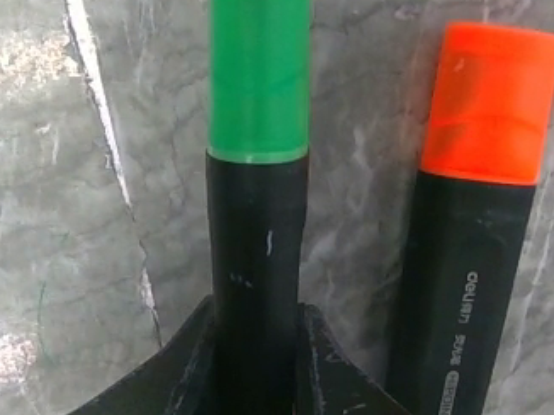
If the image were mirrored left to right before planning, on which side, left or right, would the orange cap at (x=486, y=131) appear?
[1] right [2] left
[2] left
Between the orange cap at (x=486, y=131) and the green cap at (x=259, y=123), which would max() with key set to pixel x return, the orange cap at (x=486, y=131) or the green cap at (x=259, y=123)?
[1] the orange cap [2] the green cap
[1] the orange cap
